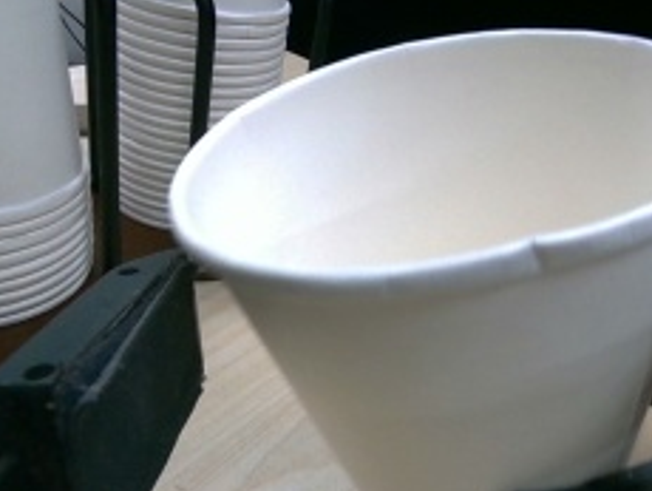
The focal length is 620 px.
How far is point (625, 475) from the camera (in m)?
0.100
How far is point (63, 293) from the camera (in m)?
0.222
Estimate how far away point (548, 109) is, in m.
0.114
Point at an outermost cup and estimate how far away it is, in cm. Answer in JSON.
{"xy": [446, 208], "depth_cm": 12.3}
